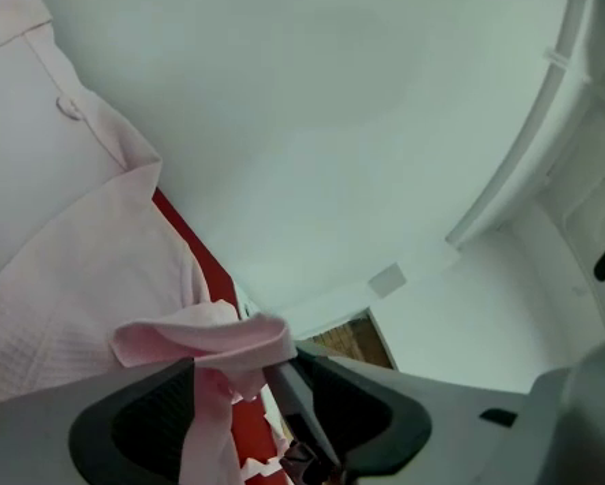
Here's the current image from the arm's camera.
Distance from camera to the spot at x=428, y=358: does it exceed 60 cm? Answer yes or no.
yes
From the viewpoint of this shot, is the spot at x=378, y=146 under 20 cm away? Answer yes or no.
no
Tell me: the spot at x=305, y=287 or the spot at x=306, y=82, which is nearer the camera?
the spot at x=306, y=82
Depth estimate for the spot at x=363, y=295, please.
134.2 cm
Please estimate how far the spot at x=378, y=146 lies from the spot at x=428, y=358.
133.8 cm
what depth is the spot at x=253, y=209 at
43.1 cm
From this vantage point, how far off is the spot at x=309, y=185?
45.2 cm
